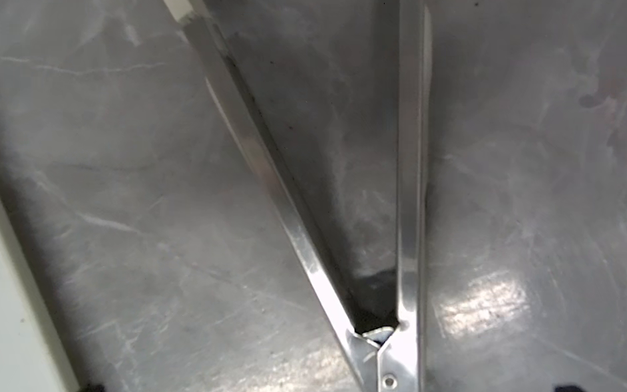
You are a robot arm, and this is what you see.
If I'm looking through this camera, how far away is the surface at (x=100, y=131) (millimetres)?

I'd estimate 166 millimetres.

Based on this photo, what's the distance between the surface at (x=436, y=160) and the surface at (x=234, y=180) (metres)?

Straight line: 0.072 metres.

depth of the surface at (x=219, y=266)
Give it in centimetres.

It's 17.0 centimetres away.

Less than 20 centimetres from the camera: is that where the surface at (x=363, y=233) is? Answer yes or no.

yes

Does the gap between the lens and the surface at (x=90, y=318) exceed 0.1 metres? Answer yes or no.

yes

